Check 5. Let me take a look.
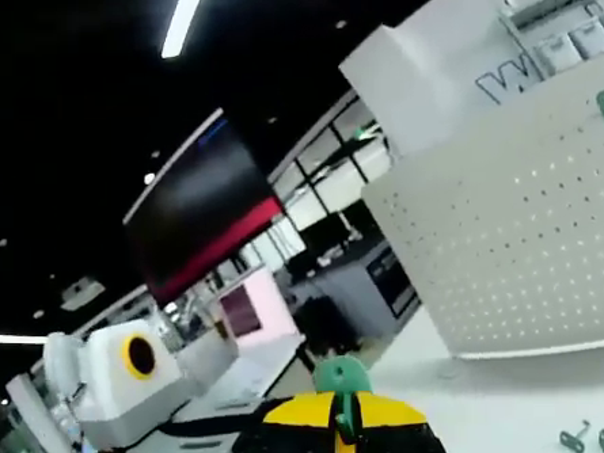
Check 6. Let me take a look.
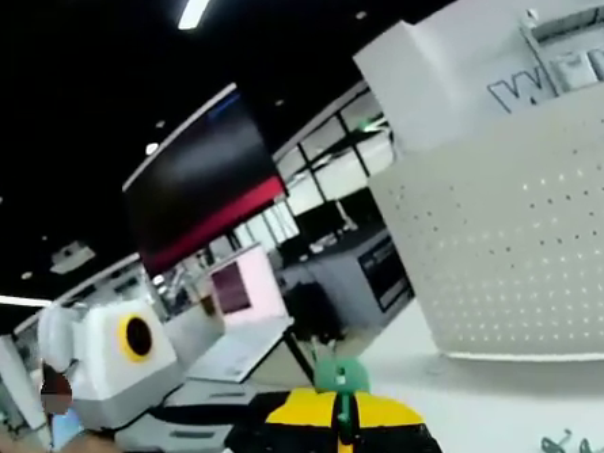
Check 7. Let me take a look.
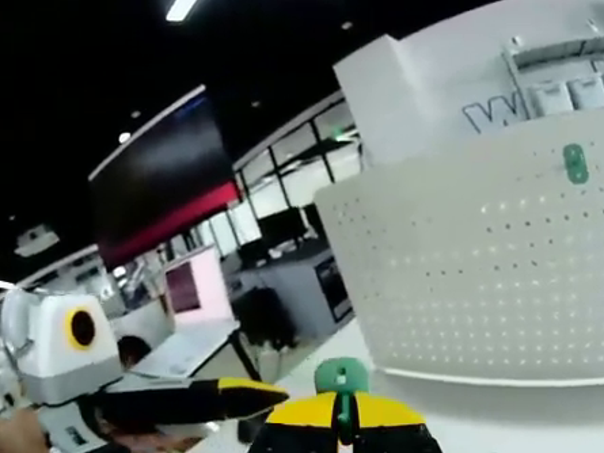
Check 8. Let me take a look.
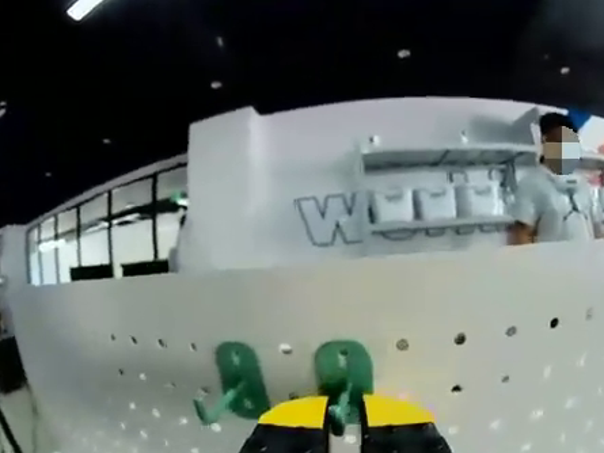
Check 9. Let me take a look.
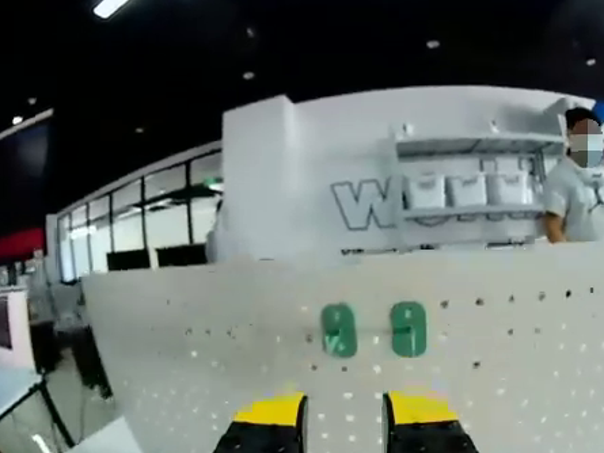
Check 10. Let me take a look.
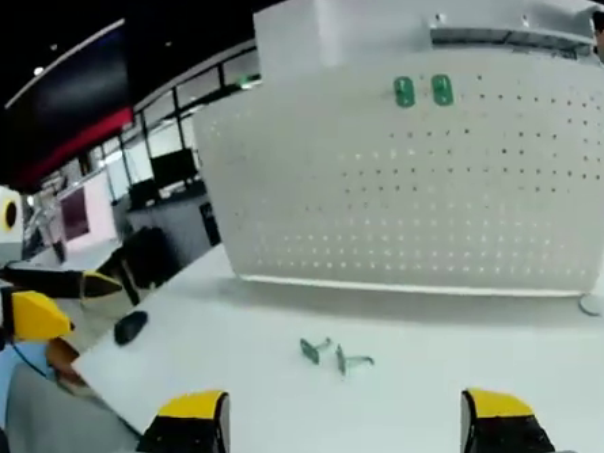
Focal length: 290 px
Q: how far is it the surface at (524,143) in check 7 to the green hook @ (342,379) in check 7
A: 30.6 cm
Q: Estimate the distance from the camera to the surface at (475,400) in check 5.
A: 32.2 cm
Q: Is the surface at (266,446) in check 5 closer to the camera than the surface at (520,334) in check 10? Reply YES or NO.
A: YES
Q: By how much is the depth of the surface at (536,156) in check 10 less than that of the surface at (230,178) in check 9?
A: 260.7 cm
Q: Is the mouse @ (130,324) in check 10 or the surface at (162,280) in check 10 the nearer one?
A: the mouse @ (130,324) in check 10
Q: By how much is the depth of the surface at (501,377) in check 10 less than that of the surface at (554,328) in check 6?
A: 4.3 cm
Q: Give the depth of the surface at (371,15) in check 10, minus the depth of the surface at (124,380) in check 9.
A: 194.8 cm
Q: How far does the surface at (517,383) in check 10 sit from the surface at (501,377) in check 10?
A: 2.2 cm
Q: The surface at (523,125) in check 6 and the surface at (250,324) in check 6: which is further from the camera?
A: the surface at (250,324) in check 6
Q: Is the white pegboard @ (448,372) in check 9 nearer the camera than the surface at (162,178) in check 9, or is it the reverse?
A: the white pegboard @ (448,372) in check 9
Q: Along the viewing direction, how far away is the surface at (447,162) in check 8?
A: 223.8 cm
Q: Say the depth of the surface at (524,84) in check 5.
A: 174.1 cm
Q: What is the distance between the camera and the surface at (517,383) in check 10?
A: 21.6 cm
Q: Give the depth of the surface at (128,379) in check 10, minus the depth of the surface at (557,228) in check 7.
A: 13.5 cm
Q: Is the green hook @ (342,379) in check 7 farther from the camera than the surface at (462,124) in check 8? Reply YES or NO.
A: NO
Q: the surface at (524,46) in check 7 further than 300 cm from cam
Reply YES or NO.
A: NO
